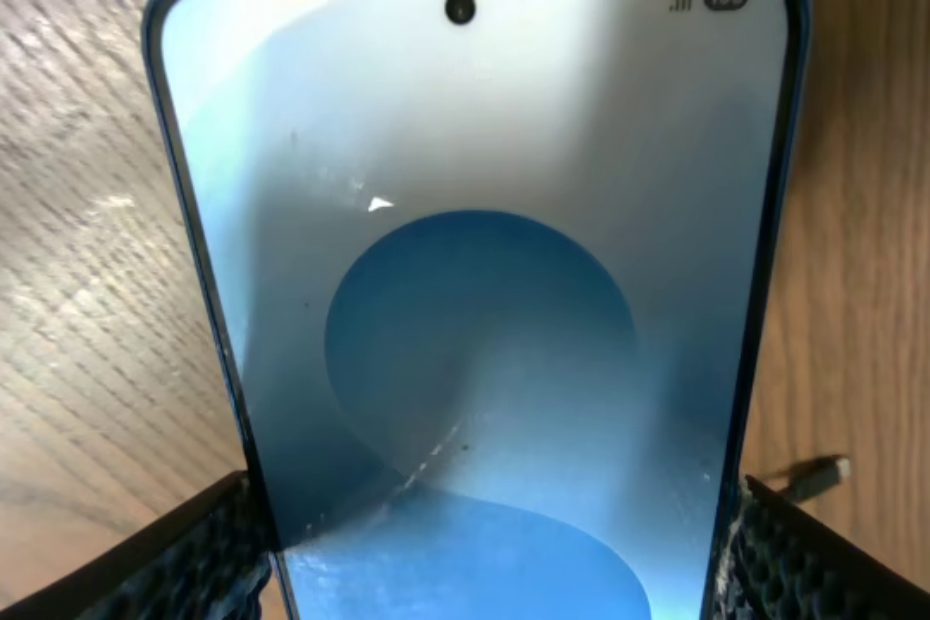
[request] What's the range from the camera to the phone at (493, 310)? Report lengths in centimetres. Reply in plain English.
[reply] The depth is 7.2 centimeters.
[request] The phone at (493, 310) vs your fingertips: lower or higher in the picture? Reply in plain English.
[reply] In the picture, the phone at (493, 310) appears higher than the fingertips.
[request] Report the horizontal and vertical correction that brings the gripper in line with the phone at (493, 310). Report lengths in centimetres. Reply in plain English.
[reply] 0.0 centimeters to the right and 4.0 centimeters up to line up with the phone at (493, 310).
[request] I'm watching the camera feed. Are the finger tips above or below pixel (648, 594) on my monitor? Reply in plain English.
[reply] In the shot, the finger tips are above pixel (648, 594).
